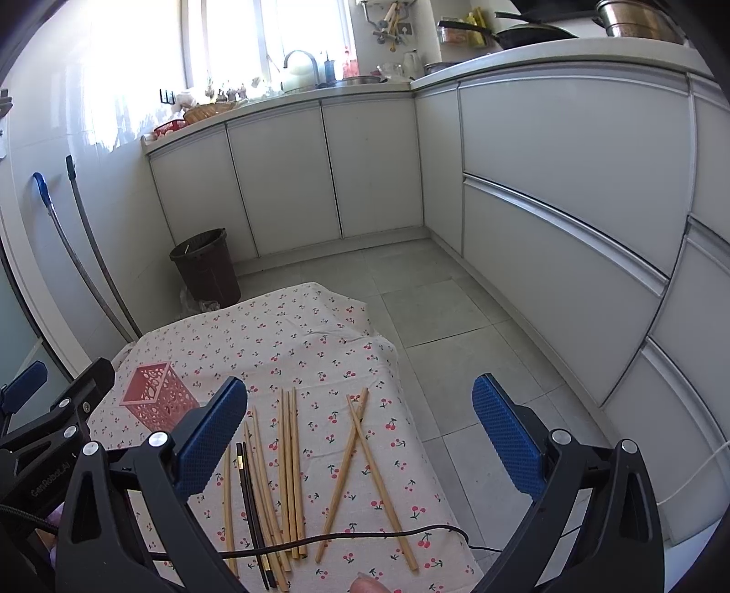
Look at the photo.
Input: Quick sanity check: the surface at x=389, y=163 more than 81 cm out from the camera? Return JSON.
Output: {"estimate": true}
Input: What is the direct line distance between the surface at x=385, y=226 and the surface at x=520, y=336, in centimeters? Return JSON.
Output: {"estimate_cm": 80.9}
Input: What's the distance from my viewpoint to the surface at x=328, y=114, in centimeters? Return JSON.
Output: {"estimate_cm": 97.2}
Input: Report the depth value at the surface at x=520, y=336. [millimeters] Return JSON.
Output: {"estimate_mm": 761}
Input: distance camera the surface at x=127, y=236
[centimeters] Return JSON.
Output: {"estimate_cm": 76.5}
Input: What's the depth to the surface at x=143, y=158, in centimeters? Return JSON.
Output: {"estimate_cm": 84.3}
